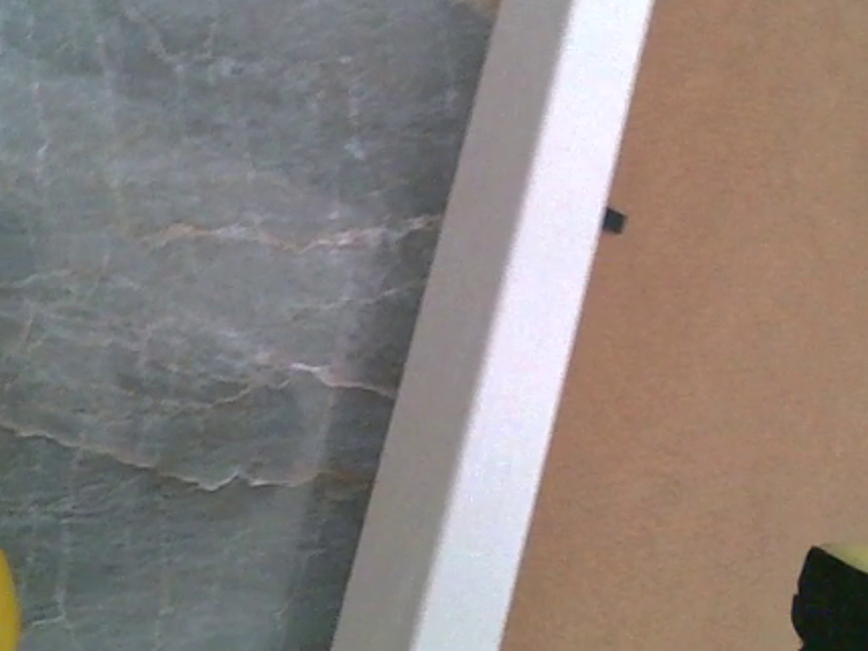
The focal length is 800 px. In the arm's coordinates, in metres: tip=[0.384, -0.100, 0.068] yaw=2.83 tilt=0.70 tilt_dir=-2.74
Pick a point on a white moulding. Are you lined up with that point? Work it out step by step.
White moulding: at (428, 599)
Spot straight below the gripper: (239, 488)
Error right in the picture ≈ 0.022 m
Error up in the picture ≈ -0.015 m
Picture right, in the arm's axes = (cos(yaw), sin(yaw)) = (cos(2.83), sin(2.83)) = (-0.952, 0.307)
Picture up, in the arm's axes = (-sin(yaw), cos(yaw)) = (-0.307, -0.952)
Move = error right × picture right + error up × picture up = 0.022 × (-0.952, 0.307) + (-0.015) × (-0.307, -0.952) = (-0.016, 0.021) m
New position = tip + move = (0.384, -0.100) + (-0.016, 0.021) = (0.368, -0.079) m
Distance to move = √((-0.016)² + 0.021²) = 0.026 m
Lined up (within 0.02 m)? 0.026 ≥ 0.02, so no
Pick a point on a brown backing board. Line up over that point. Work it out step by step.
Brown backing board: at (816, 345)
Spot straight below the gripper: (239, 488)
Error right in the picture ≈ 0.139 m
Error up in the picture ≈ 0.019 m
Picture right, in the arm's axes = (cos(yaw), sin(yaw)) = (cos(2.83), sin(2.83)) = (-0.952, 0.307)
Picture up, in the arm's axes = (-sin(yaw), cos(yaw)) = (-0.307, -0.952)
Move = error right × picture right + error up × picture up = 0.139 × (-0.952, 0.307) + 0.019 × (-0.307, -0.952) = (-0.138, 0.025) m
New position = tip + move = (0.384, -0.100) + (-0.138, 0.025) = (0.246, -0.075) m
Distance to move = √((-0.138)² + 0.025²) = 0.140 m
Lined up already (within 0.02 m)? 0.140 ≥ 0.02, so no
